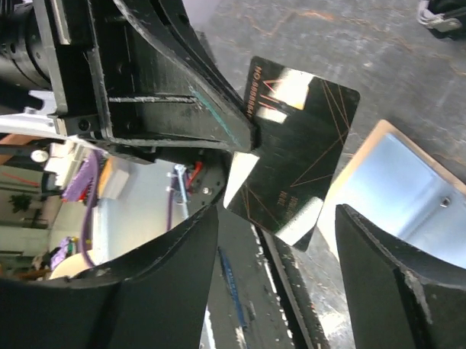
How far would the fingers have to move in a straight line to touch the dark card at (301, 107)?
Answer: I'd put it at 1.9 inches.
